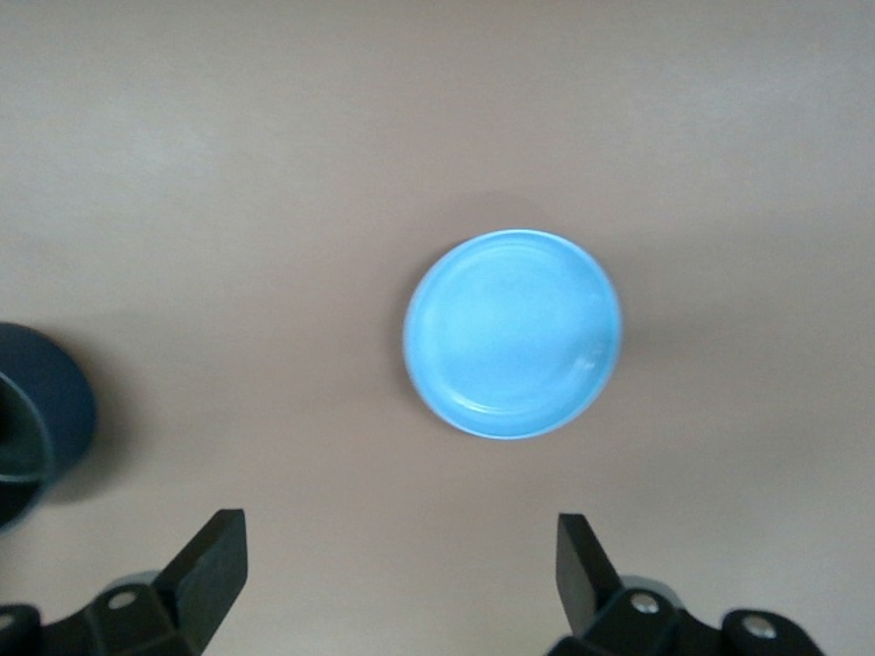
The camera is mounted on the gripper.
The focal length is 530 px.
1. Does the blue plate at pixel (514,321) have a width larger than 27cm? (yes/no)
No.
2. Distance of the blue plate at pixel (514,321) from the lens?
498mm.
